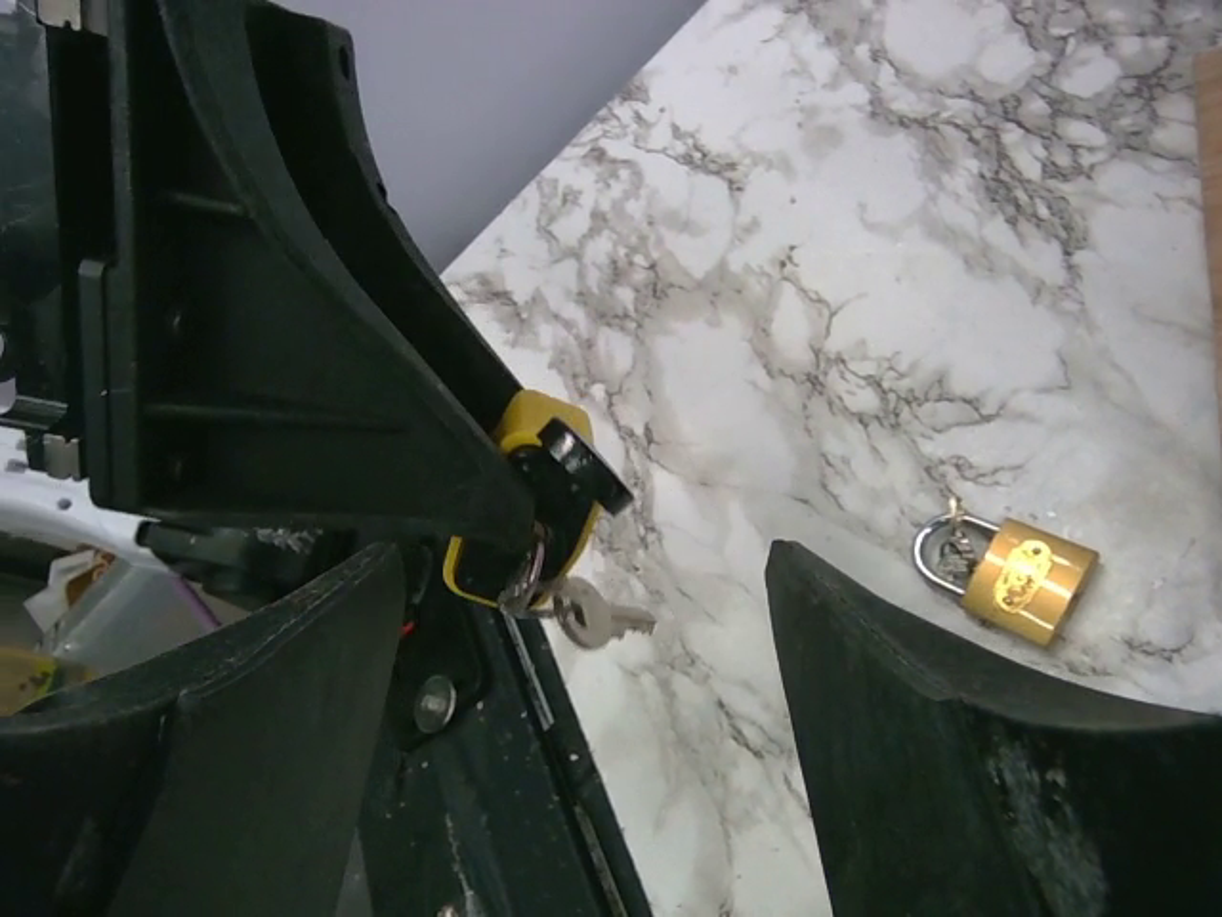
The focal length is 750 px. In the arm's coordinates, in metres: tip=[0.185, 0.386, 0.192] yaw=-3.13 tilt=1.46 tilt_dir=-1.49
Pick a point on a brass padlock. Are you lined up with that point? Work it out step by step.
Brass padlock: at (1024, 587)
Where the gripper would land if it went straight down: (874, 728)
Error right in the image ≈ 0.063 m
Error up in the image ≈ 0.034 m
Image right, in the arm's axes = (cos(yaw), sin(yaw)) = (cos(-3.13), sin(-3.13)) = (-1.000, -0.012)
Image up, in the arm's axes = (-sin(yaw), cos(yaw)) = (0.012, -1.000)
Move = error right * image right + error up * image up = 0.063 * (-1.000, -0.012) + 0.034 * (0.012, -1.000) = (-0.063, -0.035) m
Target = tip + move = (0.185, 0.386) + (-0.063, -0.035) = (0.122, 0.351) m
Length of the move = sqrt((-0.063)^2 + (-0.035)^2) = 0.072 m
Lined up (within 0.02 m)? 0.072 >= 0.02, so no
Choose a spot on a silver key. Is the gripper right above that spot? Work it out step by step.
Silver key: at (592, 621)
Where the gripper would land if it went straight down: (874, 728)
Error right in the image ≈ -0.021 m
Error up in the image ≈ 0.002 m
Image right, in the arm's axes = (cos(yaw), sin(yaw)) = (cos(-3.13), sin(-3.13)) = (-1.000, -0.012)
Image up, in the arm's axes = (-sin(yaw), cos(yaw)) = (0.012, -1.000)
Move = error right * image right + error up * image up = -0.021 * (-1.000, -0.012) + 0.002 * (0.012, -1.000) = (0.021, -0.002) m
Target = tip + move = (0.185, 0.386) + (0.021, -0.002) = (0.206, 0.384) m
Length of the move = sqrt(0.021^2 + (-0.002)^2) = 0.021 m
Lined up (within 0.02 m)? 0.021 >= 0.02, so no
